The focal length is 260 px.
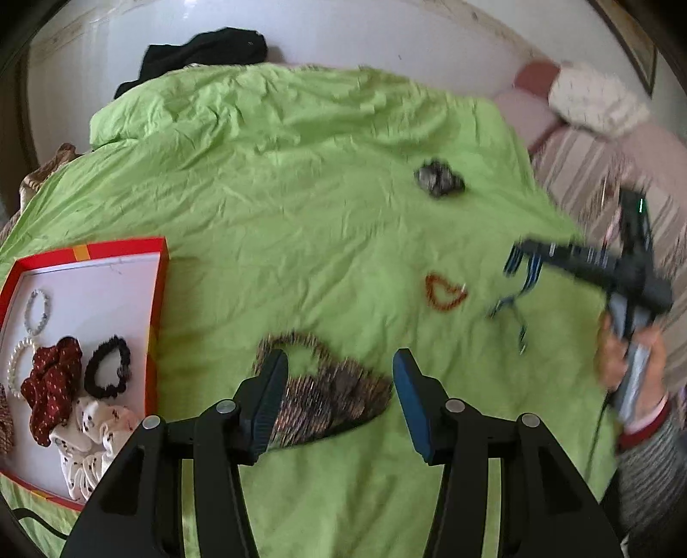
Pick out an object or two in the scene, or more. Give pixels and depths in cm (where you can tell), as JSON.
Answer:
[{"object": "brown-striped fabric scrunchie", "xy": [326, 399], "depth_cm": 18.5}, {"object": "orange bead bracelet", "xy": [444, 292]}, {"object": "red-rimmed white tray", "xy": [158, 300], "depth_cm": 19.9}, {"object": "grey scrunchie", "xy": [437, 180], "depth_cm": 43.8}]

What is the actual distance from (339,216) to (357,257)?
0.077 metres

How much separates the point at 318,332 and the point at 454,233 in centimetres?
27.8

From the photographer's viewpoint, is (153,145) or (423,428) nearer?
(423,428)

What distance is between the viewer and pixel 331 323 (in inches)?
9.39

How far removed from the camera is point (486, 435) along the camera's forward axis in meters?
0.058

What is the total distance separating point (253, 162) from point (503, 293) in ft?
1.491

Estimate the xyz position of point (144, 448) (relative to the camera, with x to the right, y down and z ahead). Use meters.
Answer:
(-0.056, 0.046, 0.049)

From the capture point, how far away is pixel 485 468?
0.152ft

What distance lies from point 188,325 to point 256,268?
0.300 feet

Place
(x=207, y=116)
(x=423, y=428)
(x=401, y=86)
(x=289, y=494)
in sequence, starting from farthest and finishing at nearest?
(x=401, y=86) → (x=207, y=116) → (x=289, y=494) → (x=423, y=428)

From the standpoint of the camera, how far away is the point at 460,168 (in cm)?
49.9

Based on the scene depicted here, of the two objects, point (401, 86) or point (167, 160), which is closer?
point (167, 160)

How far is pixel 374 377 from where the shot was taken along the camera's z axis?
204mm

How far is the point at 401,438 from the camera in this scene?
175mm

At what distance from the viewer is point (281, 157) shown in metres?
0.418

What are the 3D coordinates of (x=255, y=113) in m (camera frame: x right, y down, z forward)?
(-0.164, -0.330, 0.405)

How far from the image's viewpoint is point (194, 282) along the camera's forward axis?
0.776 feet
